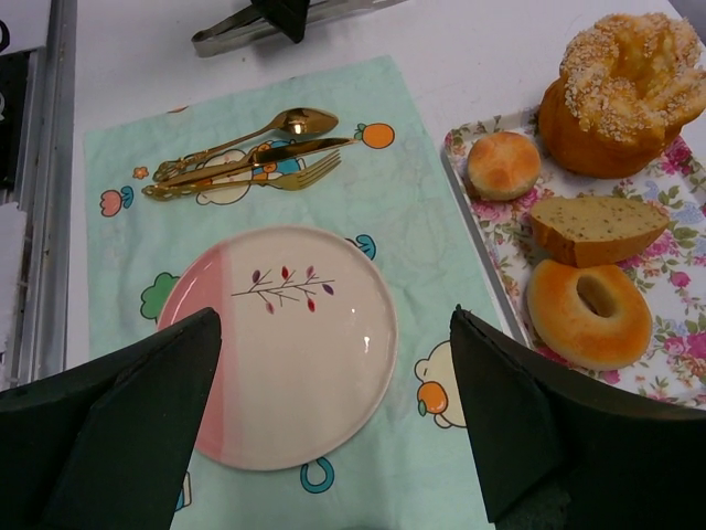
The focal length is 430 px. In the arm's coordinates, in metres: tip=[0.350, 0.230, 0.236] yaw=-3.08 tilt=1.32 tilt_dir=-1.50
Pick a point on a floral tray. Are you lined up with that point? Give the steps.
Floral tray: pixel (667, 273)
Going straight down, the gripper lands at: (360, 404)
Gap right in the picture ~ 0.263 m
Gap up in the picture ~ 0.105 m
Picture right, in the arm's axes = (cos(yaw), sin(yaw)) = (cos(-3.08), sin(-3.08)) = (-0.998, -0.062)
Picture up, in the arm's axes = (-sin(yaw), cos(yaw)) = (0.062, -0.998)
Move = gap right * picture right + gap up * picture up = 0.263 * (-0.998, -0.062) + 0.105 * (0.062, -0.998) = (-0.256, -0.121) m
Target = tip + move = (0.350, 0.230) + (-0.256, -0.121) = (0.094, 0.109) m
Length of the move = sqrt((-0.256)**2 + (-0.121)**2) = 0.283 m
Lined up (within 0.02 m)? 0.283 >= 0.02, so no
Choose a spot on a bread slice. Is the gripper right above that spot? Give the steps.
Bread slice: pixel (585, 231)
Going straight down, the gripper lands at: (360, 404)
Gap right in the picture ~ 0.175 m
Gap up in the picture ~ 0.117 m
Picture right, in the arm's axes = (cos(yaw), sin(yaw)) = (cos(-3.08), sin(-3.08)) = (-0.998, -0.062)
Picture up, in the arm's axes = (-sin(yaw), cos(yaw)) = (0.062, -0.998)
Move = gap right * picture right + gap up * picture up = 0.175 * (-0.998, -0.062) + 0.117 * (0.062, -0.998) = (-0.167, -0.128) m
Target = tip + move = (0.350, 0.230) + (-0.167, -0.128) = (0.183, 0.102) m
Length of the move = sqrt((-0.167)**2 + (-0.128)**2) = 0.210 m
Lined up (within 0.02 m)? 0.210 >= 0.02, so no
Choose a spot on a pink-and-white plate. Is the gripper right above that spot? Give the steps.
Pink-and-white plate: pixel (302, 303)
Going straight down, the gripper lands at: (360, 404)
Gap right in the picture ~ -0.050 m
Gap up in the picture ~ 0.085 m
Picture right, in the arm's axes = (cos(yaw), sin(yaw)) = (cos(-3.08), sin(-3.08)) = (-0.998, -0.062)
Picture up, in the arm's axes = (-sin(yaw), cos(yaw)) = (0.062, -0.998)
Move = gap right * picture right + gap up * picture up = -0.050 * (-0.998, -0.062) + 0.085 * (0.062, -0.998) = (0.055, -0.082) m
Target = tip + move = (0.350, 0.230) + (0.055, -0.082) = (0.405, 0.148) m
Length of the move = sqrt(0.055**2 + (-0.082)**2) = 0.099 m
Lined up (within 0.02 m)? 0.099 >= 0.02, so no
